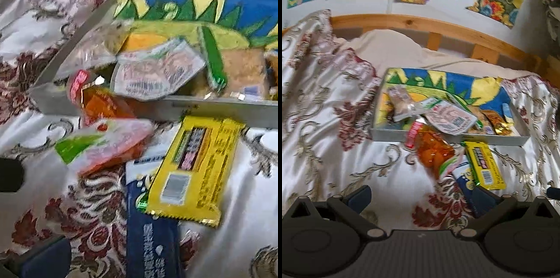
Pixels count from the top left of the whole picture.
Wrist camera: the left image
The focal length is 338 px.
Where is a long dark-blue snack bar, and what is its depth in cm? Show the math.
Pixel: (154, 247)
Endpoints: (126, 232), (178, 228)
Size in pixels = sqrt((178 - 126)^2 + (232 - 228)^2) = 52 px
Actual size ≈ 3.9 cm
Distance from the camera = focal length * actual size / size in pixels = 338 * 3.9 / 52 = 25.4 cm
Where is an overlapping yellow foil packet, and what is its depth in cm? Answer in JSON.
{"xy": [198, 168], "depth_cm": 25.1}
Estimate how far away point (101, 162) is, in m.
0.26
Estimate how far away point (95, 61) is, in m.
0.33
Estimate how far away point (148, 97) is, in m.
0.29
